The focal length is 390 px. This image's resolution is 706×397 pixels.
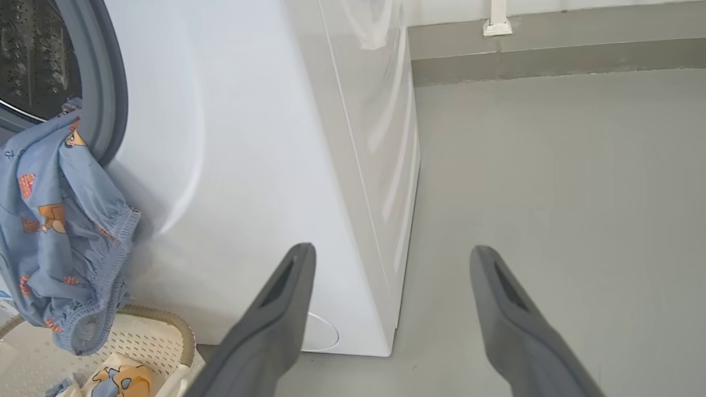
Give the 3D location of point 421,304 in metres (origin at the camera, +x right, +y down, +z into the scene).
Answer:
(0.092, 0.141, 0.513)

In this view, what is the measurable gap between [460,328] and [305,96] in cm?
36.5

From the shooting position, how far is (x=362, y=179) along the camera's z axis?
33.0 cm

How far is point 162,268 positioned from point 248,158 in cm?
19.5

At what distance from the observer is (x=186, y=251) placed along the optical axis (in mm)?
371

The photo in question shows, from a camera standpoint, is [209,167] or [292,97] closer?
[292,97]

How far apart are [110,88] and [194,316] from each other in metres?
0.29

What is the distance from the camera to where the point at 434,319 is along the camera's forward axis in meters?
0.49

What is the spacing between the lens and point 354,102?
309 millimetres

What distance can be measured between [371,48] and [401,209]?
0.23 meters

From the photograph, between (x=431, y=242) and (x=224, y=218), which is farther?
(x=431, y=242)

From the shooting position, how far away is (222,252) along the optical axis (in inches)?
14.33

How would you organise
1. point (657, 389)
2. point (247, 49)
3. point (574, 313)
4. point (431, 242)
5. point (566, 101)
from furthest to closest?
point (566, 101) → point (431, 242) → point (574, 313) → point (657, 389) → point (247, 49)

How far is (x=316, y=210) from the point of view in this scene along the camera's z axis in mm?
301

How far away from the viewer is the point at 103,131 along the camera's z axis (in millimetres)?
310

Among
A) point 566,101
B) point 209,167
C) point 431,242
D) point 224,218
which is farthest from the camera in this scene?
point 566,101

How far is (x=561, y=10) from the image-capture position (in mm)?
953

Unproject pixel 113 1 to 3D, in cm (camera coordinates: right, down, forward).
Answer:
(-14.3, -11.8, 23.7)

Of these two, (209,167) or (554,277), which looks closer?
(209,167)

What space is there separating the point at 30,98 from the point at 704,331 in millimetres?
876

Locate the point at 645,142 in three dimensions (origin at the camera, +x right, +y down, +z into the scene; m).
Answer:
(0.510, -0.098, 0.636)

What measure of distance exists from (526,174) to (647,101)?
0.33 meters

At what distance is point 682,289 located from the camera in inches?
17.19
